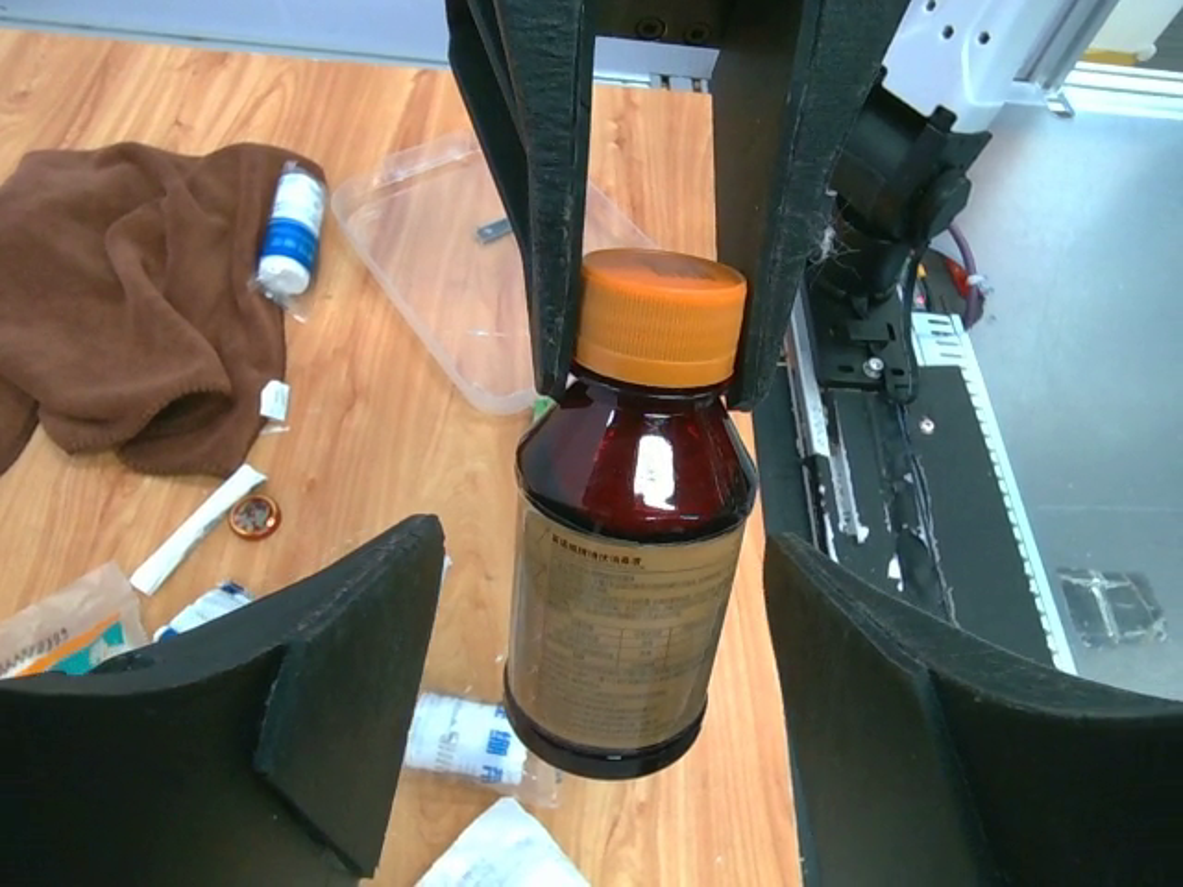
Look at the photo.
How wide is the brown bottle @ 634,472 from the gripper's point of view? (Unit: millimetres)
38 millimetres
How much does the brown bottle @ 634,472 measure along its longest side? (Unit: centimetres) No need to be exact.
10 centimetres
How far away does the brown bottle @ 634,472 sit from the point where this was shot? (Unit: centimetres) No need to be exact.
12 centimetres
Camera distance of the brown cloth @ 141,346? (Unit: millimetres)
416 millimetres
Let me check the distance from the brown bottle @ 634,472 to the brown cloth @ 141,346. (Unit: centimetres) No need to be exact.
41 centimetres
